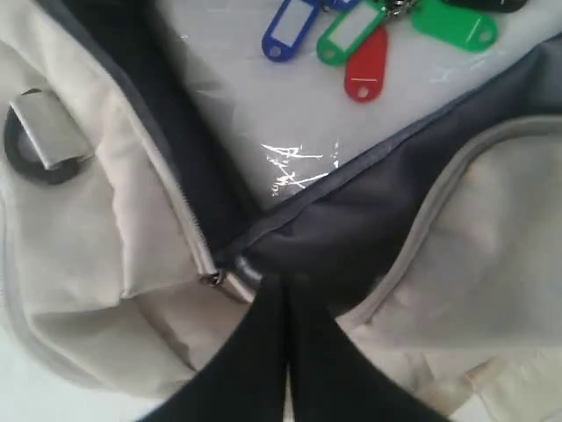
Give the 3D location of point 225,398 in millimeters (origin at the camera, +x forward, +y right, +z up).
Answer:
(64, -8, -31)

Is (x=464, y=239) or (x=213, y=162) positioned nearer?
(x=464, y=239)

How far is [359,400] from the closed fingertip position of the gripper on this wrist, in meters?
0.06

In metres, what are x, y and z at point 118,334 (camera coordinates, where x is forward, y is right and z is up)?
(0.193, -0.071, -0.063)

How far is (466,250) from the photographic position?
0.593ft

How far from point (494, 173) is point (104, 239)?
6.71 inches

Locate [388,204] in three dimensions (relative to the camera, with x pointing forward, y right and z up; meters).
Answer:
(0.201, 0.051, -0.006)

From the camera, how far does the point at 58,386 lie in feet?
1.07

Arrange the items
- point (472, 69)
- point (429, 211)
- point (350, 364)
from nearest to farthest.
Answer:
point (350, 364) < point (429, 211) < point (472, 69)

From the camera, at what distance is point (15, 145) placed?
212 millimetres

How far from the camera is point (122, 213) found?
185 millimetres

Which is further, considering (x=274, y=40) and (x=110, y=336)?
(x=274, y=40)

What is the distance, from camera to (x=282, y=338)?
8.6 centimetres

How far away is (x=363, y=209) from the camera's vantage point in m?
0.20

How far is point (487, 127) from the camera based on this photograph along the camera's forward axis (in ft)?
0.66

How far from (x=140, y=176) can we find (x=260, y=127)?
0.10 metres

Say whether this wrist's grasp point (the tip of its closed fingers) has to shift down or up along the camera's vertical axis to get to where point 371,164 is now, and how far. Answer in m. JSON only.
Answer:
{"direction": "up", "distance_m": 0.045}

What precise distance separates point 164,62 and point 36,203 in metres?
0.12

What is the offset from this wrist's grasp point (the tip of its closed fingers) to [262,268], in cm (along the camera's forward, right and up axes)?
(7.9, -0.9, -0.4)

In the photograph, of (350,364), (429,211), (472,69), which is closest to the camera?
(350,364)

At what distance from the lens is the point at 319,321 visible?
90 mm

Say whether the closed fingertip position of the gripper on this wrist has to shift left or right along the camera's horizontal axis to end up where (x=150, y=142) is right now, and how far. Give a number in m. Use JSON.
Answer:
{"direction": "left", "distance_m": 0.056}

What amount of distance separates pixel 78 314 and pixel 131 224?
4.4 centimetres

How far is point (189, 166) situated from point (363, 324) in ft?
0.37

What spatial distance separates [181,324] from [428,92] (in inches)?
7.00

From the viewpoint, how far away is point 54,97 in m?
0.21
